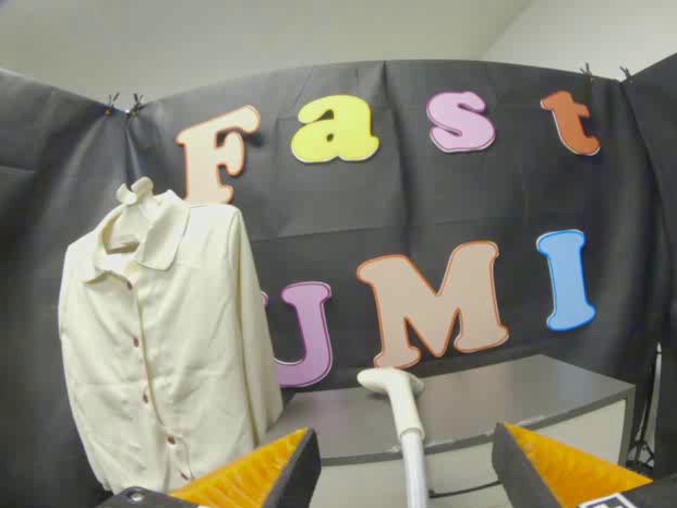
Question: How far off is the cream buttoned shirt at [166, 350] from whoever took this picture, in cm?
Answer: Approx. 46.9 centimeters

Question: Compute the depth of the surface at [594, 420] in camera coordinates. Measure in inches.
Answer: Approx. 13.0 inches

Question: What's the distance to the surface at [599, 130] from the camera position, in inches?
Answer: Approx. 31.7 inches

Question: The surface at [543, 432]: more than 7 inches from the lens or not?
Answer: Yes

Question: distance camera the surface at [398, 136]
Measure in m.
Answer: Approx. 0.880 meters

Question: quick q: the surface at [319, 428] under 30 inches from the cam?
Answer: Yes

